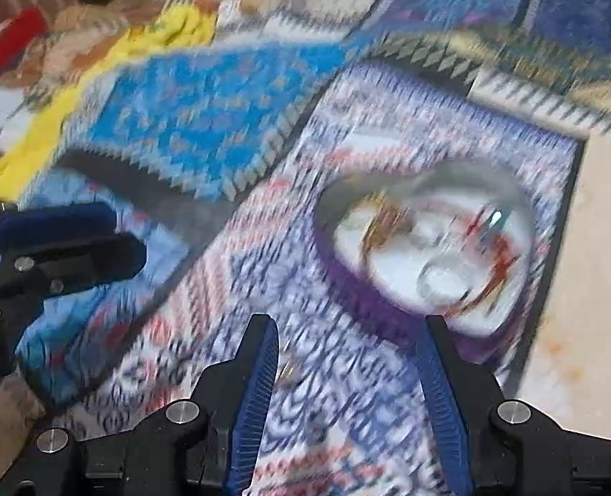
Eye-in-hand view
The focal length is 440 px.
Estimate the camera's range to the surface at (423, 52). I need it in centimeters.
28.0 cm

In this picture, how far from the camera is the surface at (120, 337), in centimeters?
20.9 cm

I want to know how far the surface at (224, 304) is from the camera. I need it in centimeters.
20.9 cm

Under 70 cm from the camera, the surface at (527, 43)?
Yes

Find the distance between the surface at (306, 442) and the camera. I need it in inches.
6.3 in

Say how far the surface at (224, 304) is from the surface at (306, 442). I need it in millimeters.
79 mm

